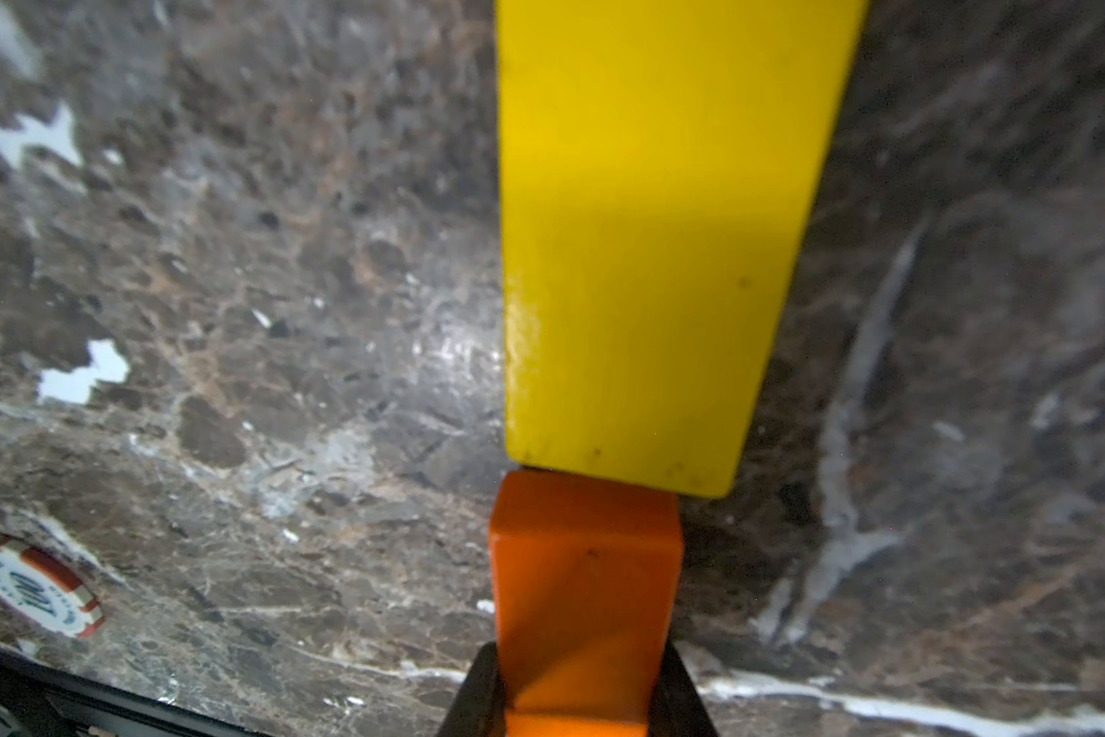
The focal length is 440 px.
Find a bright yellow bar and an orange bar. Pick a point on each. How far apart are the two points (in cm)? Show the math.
Bright yellow bar: pixel (608, 249), depth ≈ 4.5 cm
Orange bar: pixel (586, 542), depth ≈ 6.4 cm
Gap across the image ≈ 3.3 cm
Depth gap = 6.4 - 4.5 = 1.9 cm
Total distance = √(gap across the image² + depth gap²) = √(3.3² + 1.9²) = 3.8 cm
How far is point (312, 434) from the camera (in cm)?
8.6
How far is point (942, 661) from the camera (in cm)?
8.0
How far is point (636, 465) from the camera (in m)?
0.056
